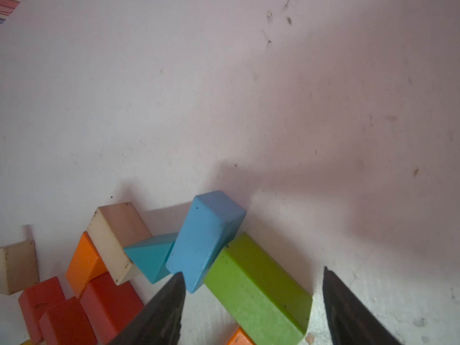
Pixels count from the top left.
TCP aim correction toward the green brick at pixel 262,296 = Right 0.3cm; down 2.2cm
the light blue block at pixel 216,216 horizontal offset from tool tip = Left 2.6cm
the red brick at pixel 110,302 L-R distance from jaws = Left 13.8cm
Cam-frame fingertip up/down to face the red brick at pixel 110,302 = Down
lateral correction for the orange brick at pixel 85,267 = Left
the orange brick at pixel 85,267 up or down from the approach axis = Down
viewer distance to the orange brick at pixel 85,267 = 18.2cm
